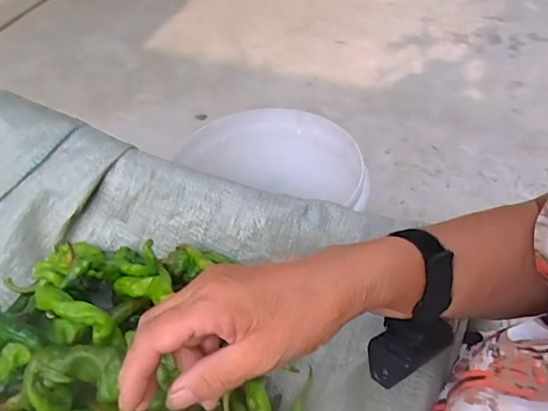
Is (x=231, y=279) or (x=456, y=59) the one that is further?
(x=456, y=59)

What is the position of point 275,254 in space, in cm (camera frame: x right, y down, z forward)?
(0.2, 5.0, 47.7)

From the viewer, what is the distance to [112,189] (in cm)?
47.4

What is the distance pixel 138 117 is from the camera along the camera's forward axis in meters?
1.412

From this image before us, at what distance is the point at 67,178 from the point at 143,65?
141.3 cm

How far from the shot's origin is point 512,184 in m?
1.369

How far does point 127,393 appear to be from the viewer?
251 millimetres

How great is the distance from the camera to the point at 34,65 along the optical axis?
1513 mm

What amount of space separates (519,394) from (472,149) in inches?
51.39

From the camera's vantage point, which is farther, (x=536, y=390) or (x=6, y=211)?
(x=6, y=211)

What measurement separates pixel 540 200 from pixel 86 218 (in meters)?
0.415

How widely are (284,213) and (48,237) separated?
0.235 metres

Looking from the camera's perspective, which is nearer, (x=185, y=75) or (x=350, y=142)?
(x=350, y=142)

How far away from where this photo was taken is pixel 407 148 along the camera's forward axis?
56.04 inches

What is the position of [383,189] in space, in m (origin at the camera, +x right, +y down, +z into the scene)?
(0.293, -0.042, 1.278)

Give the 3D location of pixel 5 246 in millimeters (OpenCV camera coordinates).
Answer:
(-258, 40, 450)

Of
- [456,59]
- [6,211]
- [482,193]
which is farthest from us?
[456,59]

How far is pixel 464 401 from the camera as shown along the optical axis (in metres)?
0.266

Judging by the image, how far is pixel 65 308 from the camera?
1.148 ft

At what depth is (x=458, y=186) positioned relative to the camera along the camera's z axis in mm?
1328

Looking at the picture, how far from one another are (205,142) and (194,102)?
86.2 cm

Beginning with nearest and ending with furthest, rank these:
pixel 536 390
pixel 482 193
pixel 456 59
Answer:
pixel 536 390
pixel 482 193
pixel 456 59

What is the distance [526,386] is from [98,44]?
1813 millimetres
